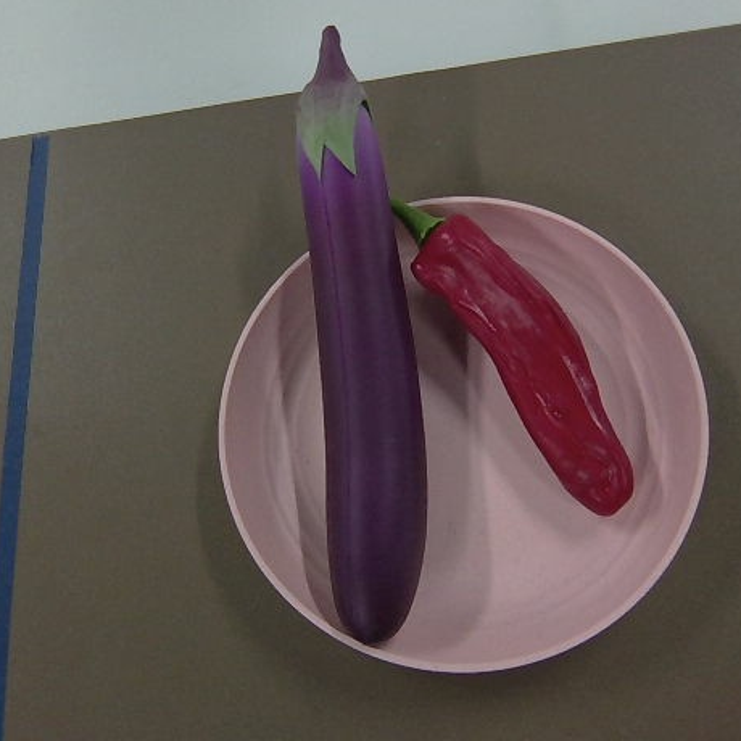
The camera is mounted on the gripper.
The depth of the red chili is 30 cm.
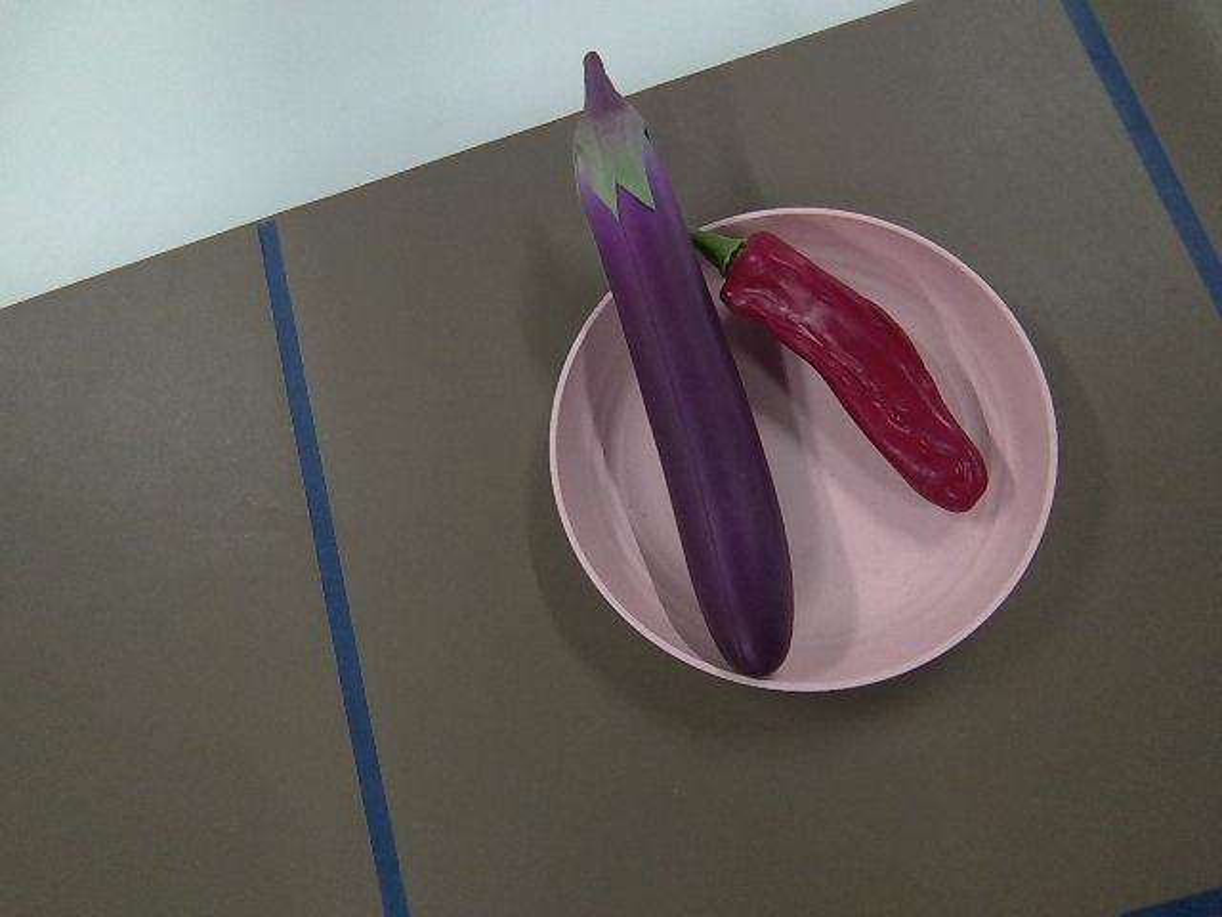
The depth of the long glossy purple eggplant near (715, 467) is 34 cm.
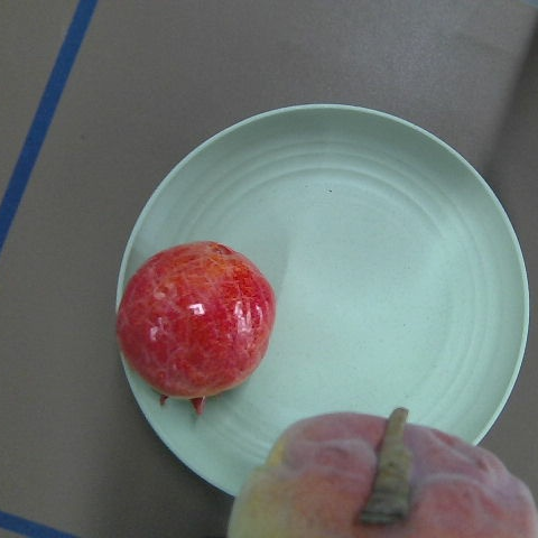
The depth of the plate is 31 cm.
